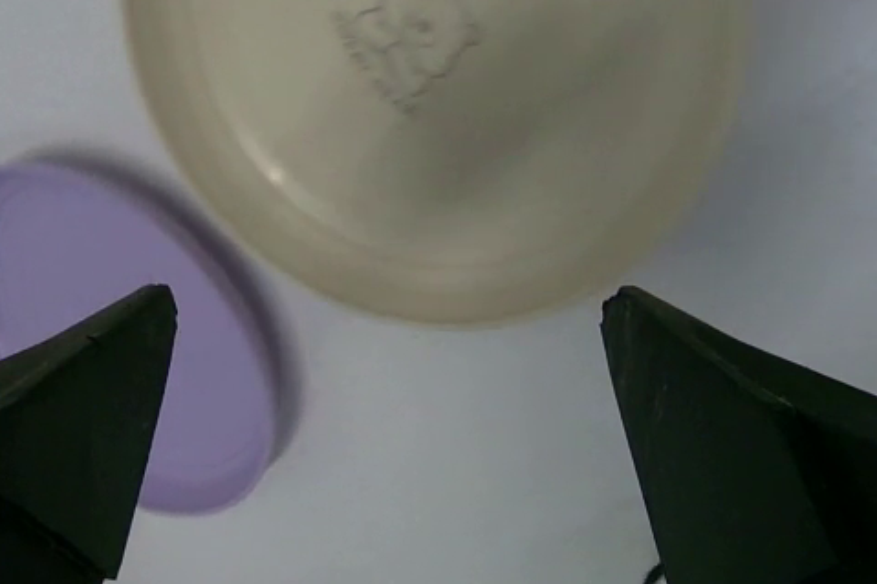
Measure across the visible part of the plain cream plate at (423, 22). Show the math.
Physical span ≈ 19.9 cm
Edges: (129, 34), (740, 34)
Apparent span = 740 − 129 = 611 px
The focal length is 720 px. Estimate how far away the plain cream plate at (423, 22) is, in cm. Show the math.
Distance = focal length × physical span / apparent span = 720 × 19.9 / 611 = 23.5 cm
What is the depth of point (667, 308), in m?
0.12
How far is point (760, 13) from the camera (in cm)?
19.9
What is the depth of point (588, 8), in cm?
21.2
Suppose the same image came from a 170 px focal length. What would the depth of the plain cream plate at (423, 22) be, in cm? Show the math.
Distance = focal length × physical span / apparent span = 170 × 19.9 / 611 = 5.5 cm
